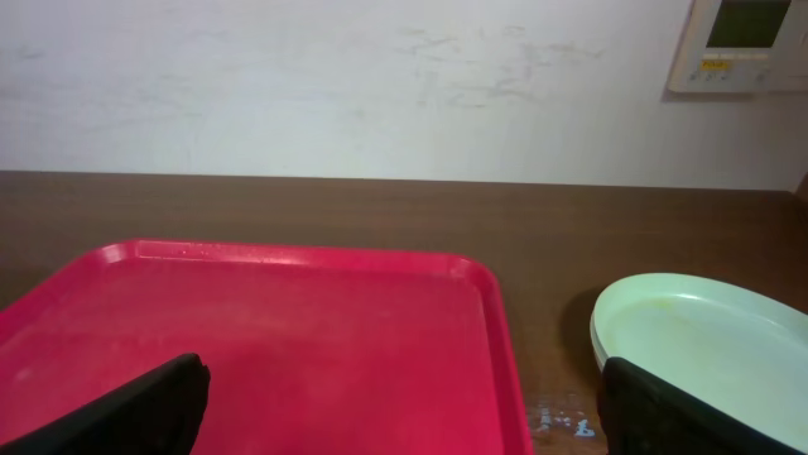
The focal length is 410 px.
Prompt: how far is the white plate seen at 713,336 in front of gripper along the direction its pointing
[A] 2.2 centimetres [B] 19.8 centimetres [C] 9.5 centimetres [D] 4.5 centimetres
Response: B

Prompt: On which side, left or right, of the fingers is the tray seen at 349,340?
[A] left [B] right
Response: A

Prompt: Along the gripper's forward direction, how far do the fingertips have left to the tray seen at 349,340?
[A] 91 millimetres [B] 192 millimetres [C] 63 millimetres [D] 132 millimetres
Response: B

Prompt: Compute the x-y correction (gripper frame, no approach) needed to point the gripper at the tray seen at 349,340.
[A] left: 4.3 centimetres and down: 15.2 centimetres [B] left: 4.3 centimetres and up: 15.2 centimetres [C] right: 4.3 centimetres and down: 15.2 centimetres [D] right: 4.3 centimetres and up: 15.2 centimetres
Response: A

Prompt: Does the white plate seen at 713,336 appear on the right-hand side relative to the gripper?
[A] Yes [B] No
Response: A

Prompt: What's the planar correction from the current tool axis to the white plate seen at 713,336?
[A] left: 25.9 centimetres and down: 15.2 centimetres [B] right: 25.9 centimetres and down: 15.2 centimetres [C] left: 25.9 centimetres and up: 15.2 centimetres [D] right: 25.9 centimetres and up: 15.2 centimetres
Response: B

